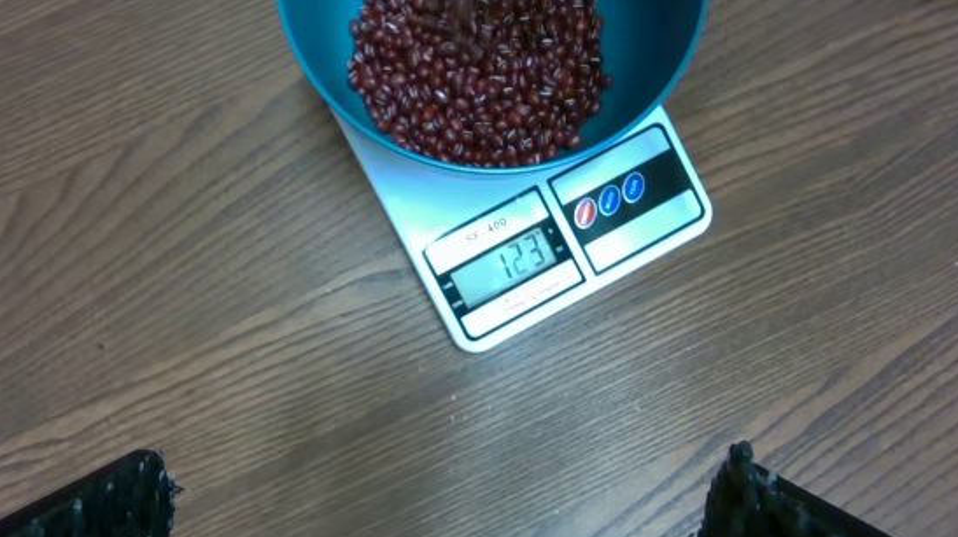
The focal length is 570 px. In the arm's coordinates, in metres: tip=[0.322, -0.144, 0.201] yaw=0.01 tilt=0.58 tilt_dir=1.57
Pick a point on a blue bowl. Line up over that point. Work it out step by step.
Blue bowl: pixel (654, 0)
Spot straight below the gripper: (442, 396)
Offset right in the picture ~ 0.092 m
Offset up in the picture ~ 0.180 m
Picture right, in the arm's axes = (cos(yaw), sin(yaw)) = (cos(0.01), sin(0.01)) = (1.000, 0.010)
Picture up, in the arm's axes = (-sin(yaw), cos(yaw)) = (-0.010, 1.000)
Move = offset right * picture right + offset up * picture up = 0.092 * (1.000, 0.010) + 0.180 * (-0.010, 1.000) = (0.090, 0.181) m
New position = tip + move = (0.322, -0.144) + (0.090, 0.181) = (0.412, 0.037) m
Distance to move = sqrt(0.090**2 + 0.181**2) = 0.202 m
Lined up already (within 0.02 m)? 0.202 >= 0.02, so no
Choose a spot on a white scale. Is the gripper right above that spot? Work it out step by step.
White scale: pixel (522, 240)
Spot straight below the gripper: (442, 396)
Offset right in the picture ~ 0.040 m
Offset up in the picture ~ 0.081 m
Picture right, in the arm's axes = (cos(yaw), sin(yaw)) = (cos(0.01), sin(0.01)) = (1.000, 0.010)
Picture up, in the arm's axes = (-sin(yaw), cos(yaw)) = (-0.010, 1.000)
Move = offset right * picture right + offset up * picture up = 0.040 * (1.000, 0.010) + 0.081 * (-0.010, 1.000) = (0.039, 0.081) m
New position = tip + move = (0.322, -0.144) + (0.039, 0.081) = (0.361, -0.063) m
Distance to move = sqrt(0.039**2 + 0.081**2) = 0.090 m
Lined up (within 0.02 m)? 0.090 >= 0.02, so no
